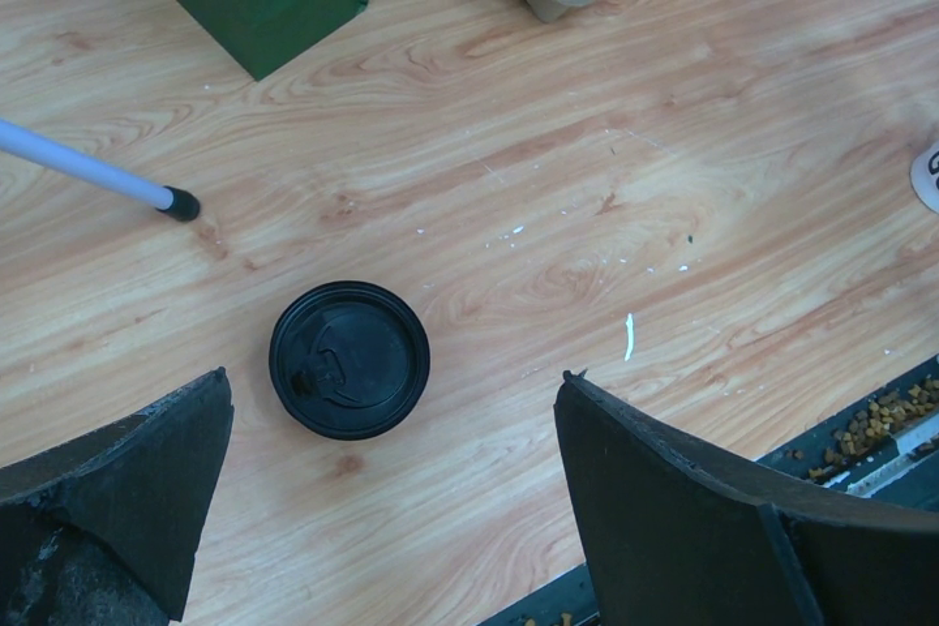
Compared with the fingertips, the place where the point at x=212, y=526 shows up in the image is lower.
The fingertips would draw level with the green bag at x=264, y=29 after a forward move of 11.6 in.
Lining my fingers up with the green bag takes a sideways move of 3.4 in to the left.
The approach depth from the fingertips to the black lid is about 4.8 in.
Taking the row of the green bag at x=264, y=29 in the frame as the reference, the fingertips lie below it.
